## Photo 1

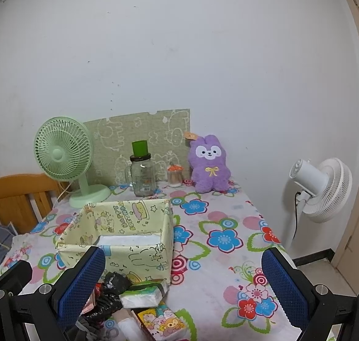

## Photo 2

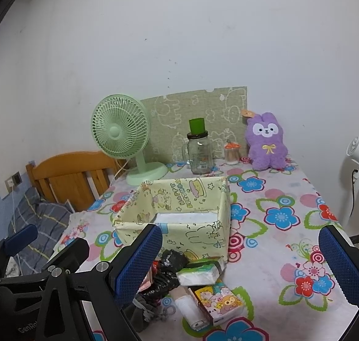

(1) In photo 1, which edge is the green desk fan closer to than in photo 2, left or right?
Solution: left
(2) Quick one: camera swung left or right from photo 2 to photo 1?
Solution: right
